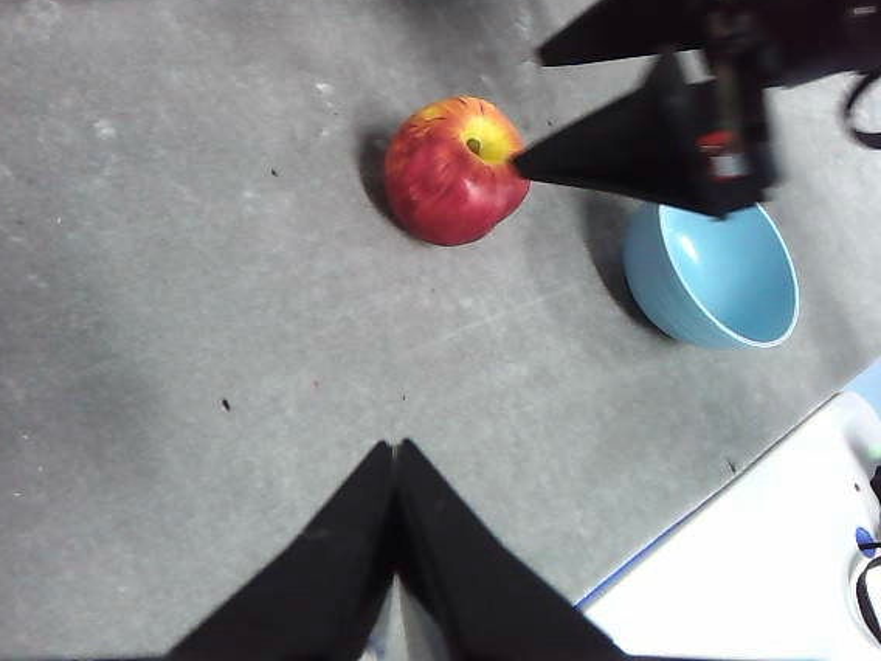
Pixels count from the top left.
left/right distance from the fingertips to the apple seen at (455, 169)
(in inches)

Around 1.1 inches to the right.

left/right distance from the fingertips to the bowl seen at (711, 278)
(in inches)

Around 8.5 inches to the right.

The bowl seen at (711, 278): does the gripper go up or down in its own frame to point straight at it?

It's down in the gripper's frame.

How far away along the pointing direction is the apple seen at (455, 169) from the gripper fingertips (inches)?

9.7 inches ahead.

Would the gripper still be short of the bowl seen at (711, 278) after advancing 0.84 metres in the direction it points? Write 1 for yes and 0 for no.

0

